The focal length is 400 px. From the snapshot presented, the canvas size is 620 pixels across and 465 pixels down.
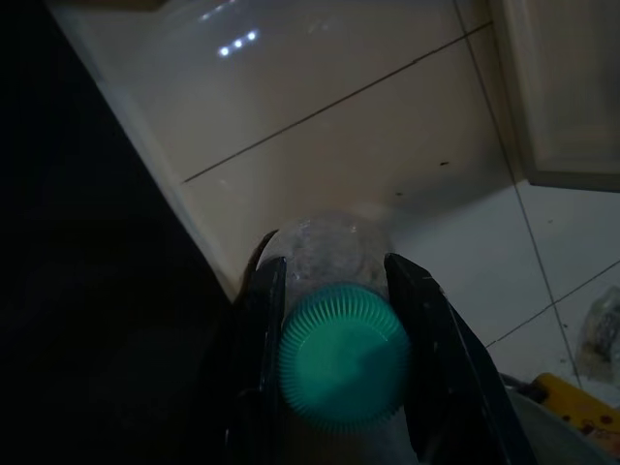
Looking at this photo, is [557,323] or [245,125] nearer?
[245,125]

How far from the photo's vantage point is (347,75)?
0.667 m

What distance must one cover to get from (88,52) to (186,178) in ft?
0.772

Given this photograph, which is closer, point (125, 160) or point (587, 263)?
point (125, 160)

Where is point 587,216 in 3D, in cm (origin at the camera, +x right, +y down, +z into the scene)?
(60.0, -3.0, 84.7)

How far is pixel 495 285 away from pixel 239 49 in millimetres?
663

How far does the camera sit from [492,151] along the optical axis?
30.82 inches

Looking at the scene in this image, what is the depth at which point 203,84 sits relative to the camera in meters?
0.626

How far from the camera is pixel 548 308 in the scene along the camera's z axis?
0.850 metres

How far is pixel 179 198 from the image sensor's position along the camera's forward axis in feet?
2.157

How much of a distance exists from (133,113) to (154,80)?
62 mm

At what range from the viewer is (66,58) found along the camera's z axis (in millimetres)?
604

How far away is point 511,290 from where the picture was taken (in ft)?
2.698

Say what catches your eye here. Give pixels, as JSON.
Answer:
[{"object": "green-capped bottle", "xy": [342, 353]}]

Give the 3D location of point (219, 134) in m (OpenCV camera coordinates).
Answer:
(-0.149, -0.158, 0.645)

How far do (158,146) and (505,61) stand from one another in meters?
0.604

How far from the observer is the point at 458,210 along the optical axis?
2.566 ft
